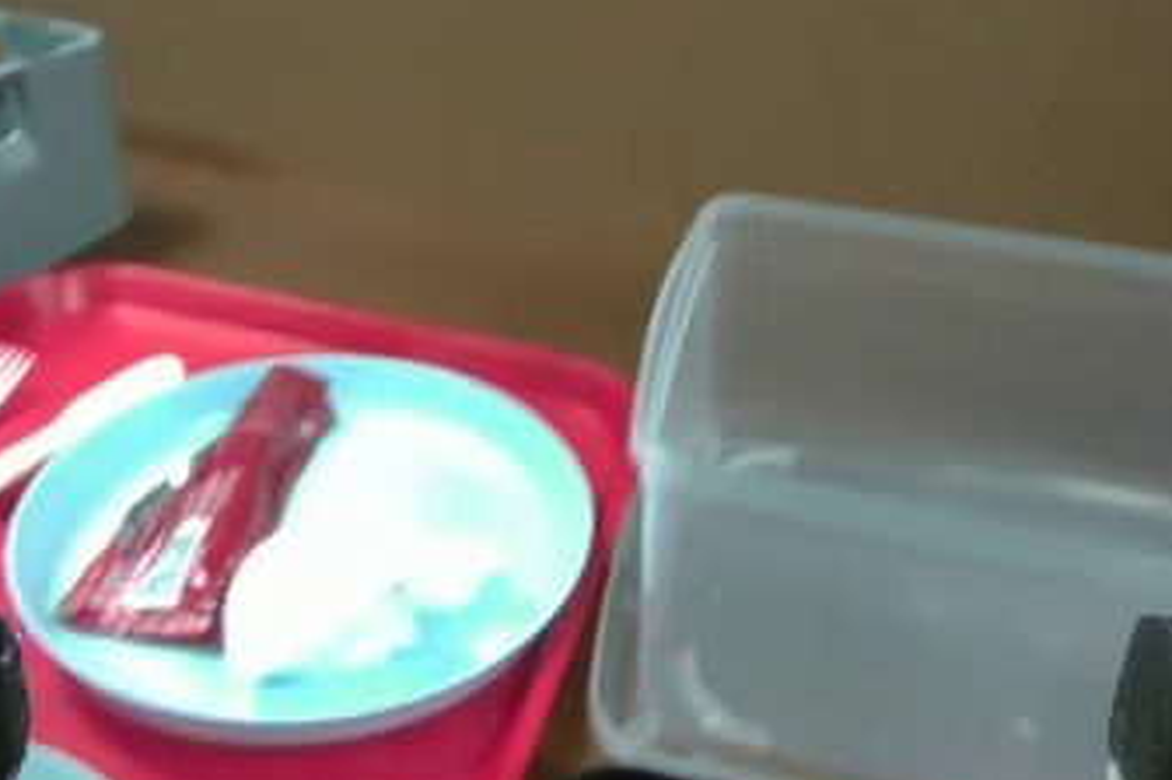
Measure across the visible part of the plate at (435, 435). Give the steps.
Physical size ≈ 17.7 cm
Edges: (8, 549), (586, 549)
Apparent size = 586 - 8 = 578 px
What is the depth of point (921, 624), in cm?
27.2
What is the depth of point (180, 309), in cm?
51.4
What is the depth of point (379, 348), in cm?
49.4
